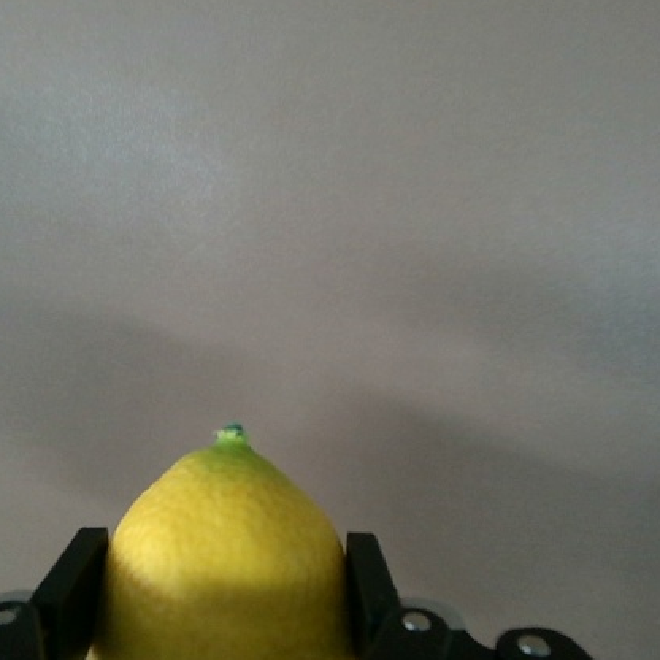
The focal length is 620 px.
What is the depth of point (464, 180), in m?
0.247
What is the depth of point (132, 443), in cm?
29.0
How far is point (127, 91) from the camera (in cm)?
26.0
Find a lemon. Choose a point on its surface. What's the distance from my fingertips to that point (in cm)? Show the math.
Where the fingertips would meet: at (226, 577), depth ≈ 16.4 cm
Lemon: at (222, 622), depth ≈ 12.1 cm
Ahead = object depth − fingertip depth = 12.1 − 16.4 = -4.3 cm
Right of the fingertips ≈ 0.2 cm
Down from the fingertips ≈ -0.7 cm
Total distance = √(ahead² + right² + down²) = √((-4.3)² + 0.2² + (-0.7)²) = 4.4 cm
